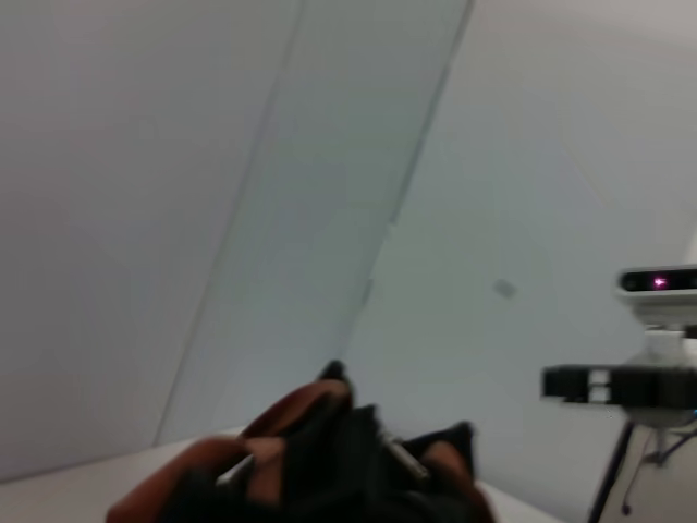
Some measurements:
Can you tell if point (x=542, y=166) is more than 56 cm away from the camera? Yes or no?

yes

How much farther into the scene does point (x=426, y=57) lie than point (x=160, y=409)? [cm] Answer in a sentence.

Measured from the camera, point (x=426, y=57) sits behind point (x=160, y=409) by 25.6 cm.

What's the camera depth reading for point (x=481, y=64)? [cm] Answer in a sentence.

The camera depth at point (x=481, y=64) is 97.3 cm.

Looking at this photo, what's the depth of point (x=315, y=364)? [cm] Answer in a sentence.

The camera sees point (x=315, y=364) at a depth of 94.1 cm.

